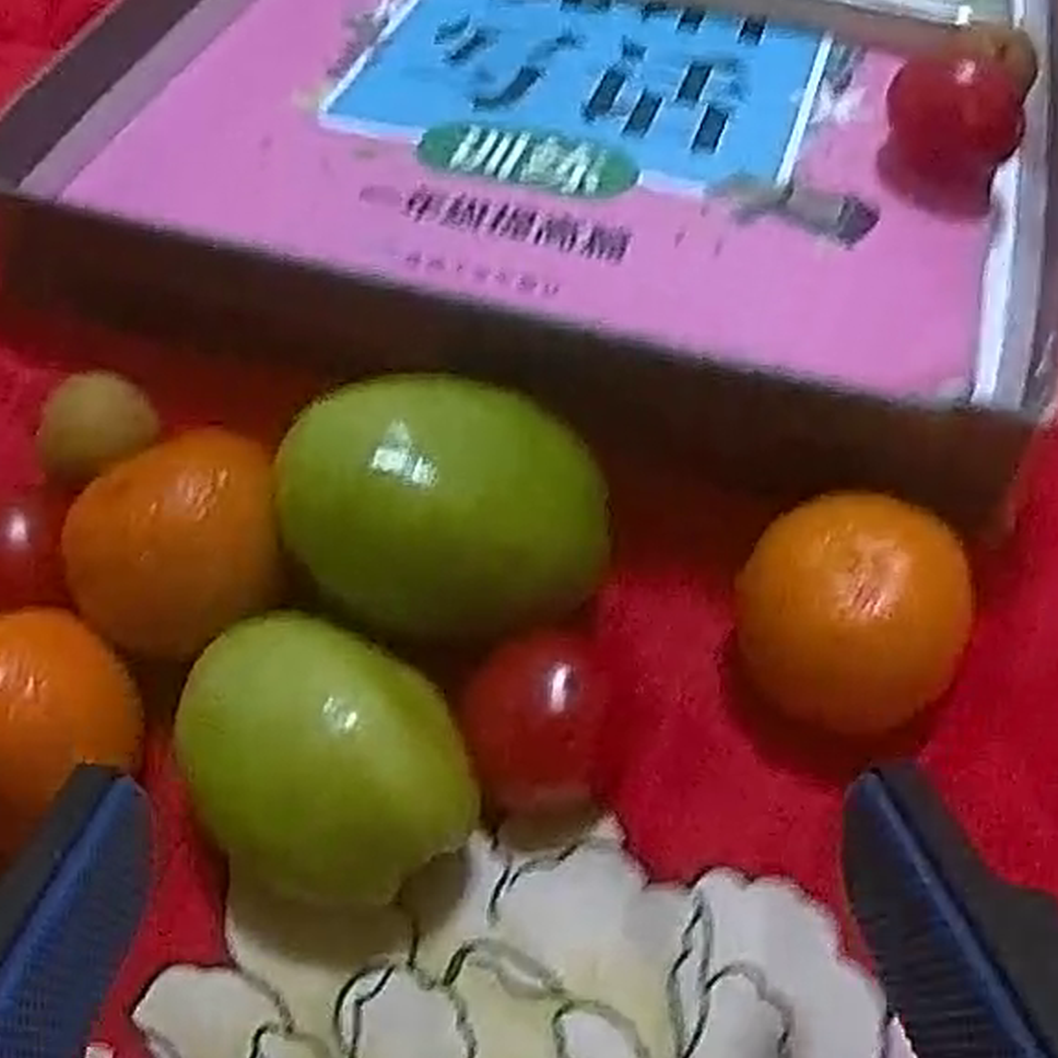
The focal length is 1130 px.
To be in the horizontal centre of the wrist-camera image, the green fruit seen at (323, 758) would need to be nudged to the right.
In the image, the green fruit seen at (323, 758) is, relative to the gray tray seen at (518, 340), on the left.
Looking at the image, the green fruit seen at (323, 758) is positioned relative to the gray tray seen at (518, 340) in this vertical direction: down.
